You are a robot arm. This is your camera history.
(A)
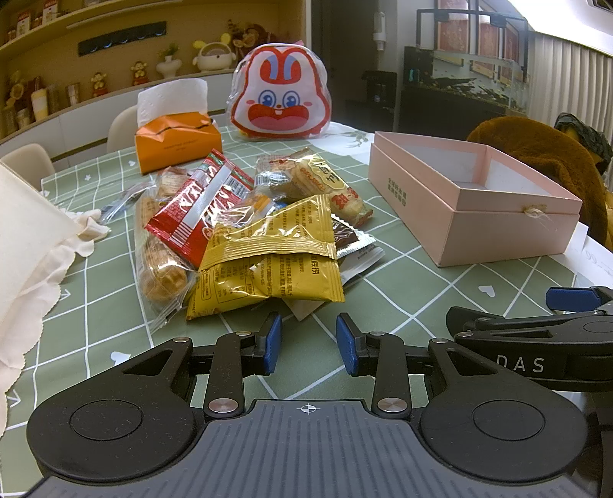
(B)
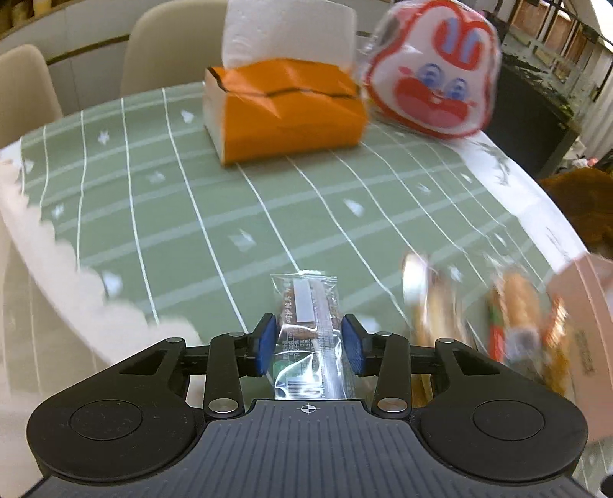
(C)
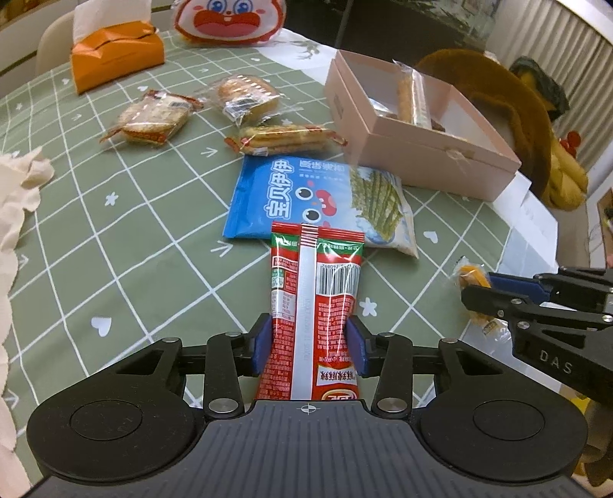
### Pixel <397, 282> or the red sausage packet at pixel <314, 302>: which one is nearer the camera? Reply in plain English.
The red sausage packet at pixel <314, 302> is nearer.

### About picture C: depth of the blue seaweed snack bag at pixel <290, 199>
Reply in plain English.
Maybe 21.1 centimetres.

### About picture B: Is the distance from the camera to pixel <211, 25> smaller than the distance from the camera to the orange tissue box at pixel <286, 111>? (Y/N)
N

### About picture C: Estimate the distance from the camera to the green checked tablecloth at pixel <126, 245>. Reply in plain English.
Maybe 17.7 centimetres.

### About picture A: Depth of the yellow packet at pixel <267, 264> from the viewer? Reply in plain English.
It's roughly 16.7 centimetres from the lens.

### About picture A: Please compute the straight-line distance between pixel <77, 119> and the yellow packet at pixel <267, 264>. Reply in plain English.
Estimated: 133.0 centimetres.

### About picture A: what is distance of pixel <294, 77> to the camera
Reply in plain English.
I'd say 50.1 centimetres.

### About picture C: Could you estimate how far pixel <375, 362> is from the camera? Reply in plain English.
9.6 centimetres from the camera.

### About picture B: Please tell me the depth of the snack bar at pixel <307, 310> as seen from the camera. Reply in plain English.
Depth: 14.9 centimetres.

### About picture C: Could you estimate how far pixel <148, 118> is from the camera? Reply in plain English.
Depth: 22.9 centimetres.

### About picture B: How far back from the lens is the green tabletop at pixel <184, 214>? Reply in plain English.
The camera is 20.3 centimetres from the green tabletop at pixel <184, 214>.

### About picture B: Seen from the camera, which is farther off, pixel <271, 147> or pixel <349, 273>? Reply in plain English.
My answer is pixel <271, 147>.

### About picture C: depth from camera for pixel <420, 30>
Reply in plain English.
About 144.8 centimetres from the camera.

